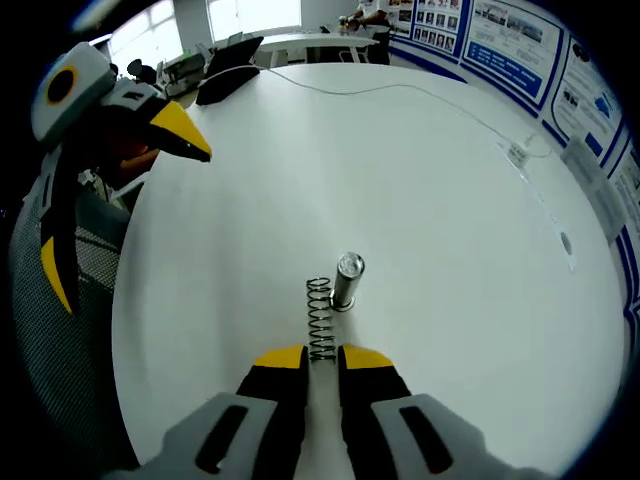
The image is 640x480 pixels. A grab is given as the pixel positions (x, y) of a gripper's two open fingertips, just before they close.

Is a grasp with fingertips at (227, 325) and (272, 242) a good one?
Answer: No

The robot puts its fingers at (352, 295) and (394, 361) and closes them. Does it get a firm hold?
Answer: No

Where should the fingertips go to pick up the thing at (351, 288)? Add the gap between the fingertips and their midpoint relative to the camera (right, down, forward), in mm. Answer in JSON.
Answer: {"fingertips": [[299, 284], [389, 286]], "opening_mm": 49, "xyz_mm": [11, 21, 110]}

